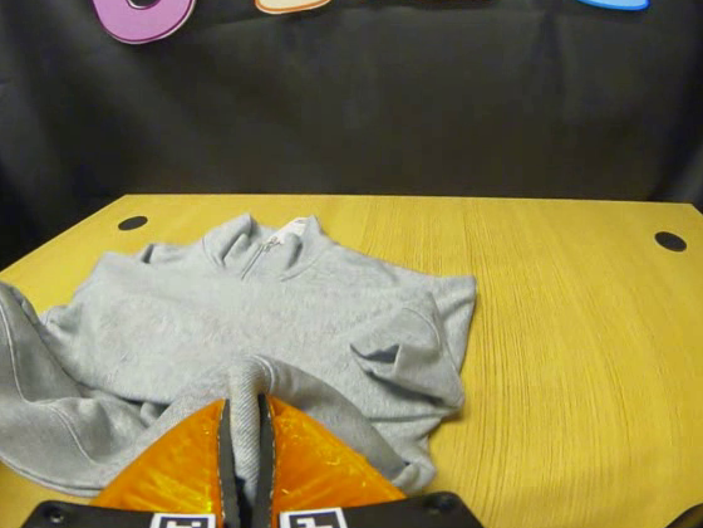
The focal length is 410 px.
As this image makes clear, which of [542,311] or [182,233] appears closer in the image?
[542,311]

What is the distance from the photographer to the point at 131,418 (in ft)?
0.81

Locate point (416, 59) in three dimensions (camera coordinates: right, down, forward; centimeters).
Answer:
(11.6, -33.3, 52.7)

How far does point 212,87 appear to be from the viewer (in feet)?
1.97

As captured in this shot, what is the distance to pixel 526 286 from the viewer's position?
409 millimetres

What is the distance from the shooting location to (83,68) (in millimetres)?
594

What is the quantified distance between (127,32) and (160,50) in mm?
85

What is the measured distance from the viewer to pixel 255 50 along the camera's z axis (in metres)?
0.55

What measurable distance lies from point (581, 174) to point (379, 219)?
359mm

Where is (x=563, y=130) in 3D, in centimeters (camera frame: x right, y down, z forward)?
(34.9, -21.6, 54.0)

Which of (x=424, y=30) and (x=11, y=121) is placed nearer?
(x=424, y=30)

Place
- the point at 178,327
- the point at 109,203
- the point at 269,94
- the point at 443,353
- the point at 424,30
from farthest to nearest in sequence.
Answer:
the point at 109,203
the point at 269,94
the point at 424,30
the point at 178,327
the point at 443,353

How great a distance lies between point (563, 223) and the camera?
527 millimetres

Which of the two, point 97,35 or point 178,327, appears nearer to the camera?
point 178,327

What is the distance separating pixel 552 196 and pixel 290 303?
1.574 feet

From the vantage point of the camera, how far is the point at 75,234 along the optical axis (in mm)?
627

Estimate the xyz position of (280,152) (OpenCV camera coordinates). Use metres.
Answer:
(-0.117, -0.216, 0.663)

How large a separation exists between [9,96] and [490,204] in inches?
41.37

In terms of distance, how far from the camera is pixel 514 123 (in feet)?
1.82

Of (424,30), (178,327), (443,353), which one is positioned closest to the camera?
(443,353)

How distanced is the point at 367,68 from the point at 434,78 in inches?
4.15

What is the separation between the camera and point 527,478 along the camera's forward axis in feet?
0.70

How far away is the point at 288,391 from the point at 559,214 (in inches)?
21.60
